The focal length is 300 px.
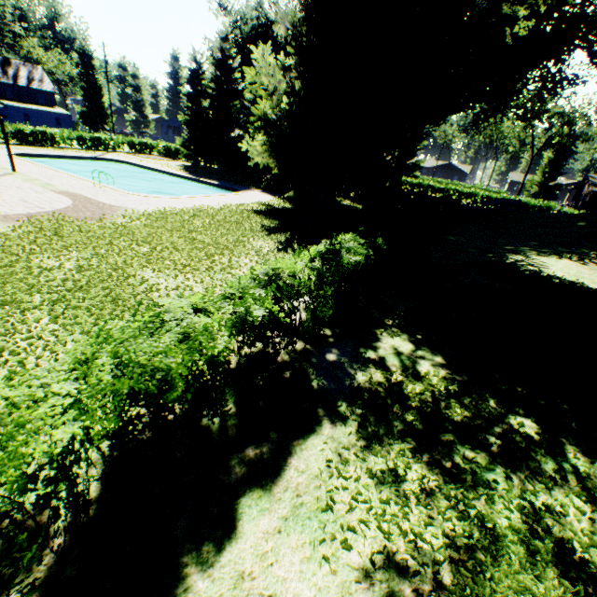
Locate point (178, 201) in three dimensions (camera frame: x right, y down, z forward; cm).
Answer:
(-740, -602, 1844)

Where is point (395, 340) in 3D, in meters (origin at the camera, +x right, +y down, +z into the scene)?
(2.41, 1.05, 7.37)

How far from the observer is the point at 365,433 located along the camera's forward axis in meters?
4.69

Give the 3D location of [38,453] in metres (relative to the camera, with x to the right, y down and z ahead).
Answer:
(-2.79, 1.67, 3.21)

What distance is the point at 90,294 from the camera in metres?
7.21

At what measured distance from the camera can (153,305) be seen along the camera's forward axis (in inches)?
156

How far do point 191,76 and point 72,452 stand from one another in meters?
42.4

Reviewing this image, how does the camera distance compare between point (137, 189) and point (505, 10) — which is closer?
point (505, 10)

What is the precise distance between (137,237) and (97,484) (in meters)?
9.81

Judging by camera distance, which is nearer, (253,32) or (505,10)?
(505,10)

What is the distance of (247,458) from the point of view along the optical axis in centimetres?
408

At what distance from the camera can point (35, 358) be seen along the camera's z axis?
5.20 m

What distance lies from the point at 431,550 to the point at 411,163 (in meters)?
78.9

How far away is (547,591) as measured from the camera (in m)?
2.85

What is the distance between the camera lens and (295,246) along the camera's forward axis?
13.2m

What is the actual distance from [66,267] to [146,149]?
44036mm

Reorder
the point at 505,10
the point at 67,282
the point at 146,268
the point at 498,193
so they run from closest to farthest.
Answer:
the point at 67,282 < the point at 146,268 < the point at 505,10 < the point at 498,193

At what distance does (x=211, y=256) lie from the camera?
35.3 feet

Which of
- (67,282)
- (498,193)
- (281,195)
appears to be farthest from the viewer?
(498,193)

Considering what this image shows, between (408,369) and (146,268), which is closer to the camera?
(408,369)

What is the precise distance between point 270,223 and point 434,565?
15.5m

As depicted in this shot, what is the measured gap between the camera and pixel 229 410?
4.38 m

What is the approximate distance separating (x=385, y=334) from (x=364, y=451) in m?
3.78
